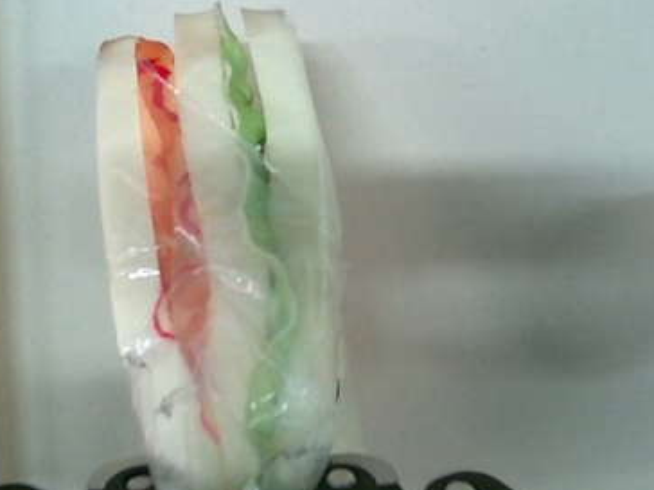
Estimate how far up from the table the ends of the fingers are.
0.06 m.
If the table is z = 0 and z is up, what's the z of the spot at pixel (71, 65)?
0.00 m.
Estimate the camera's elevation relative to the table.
0.22 m.
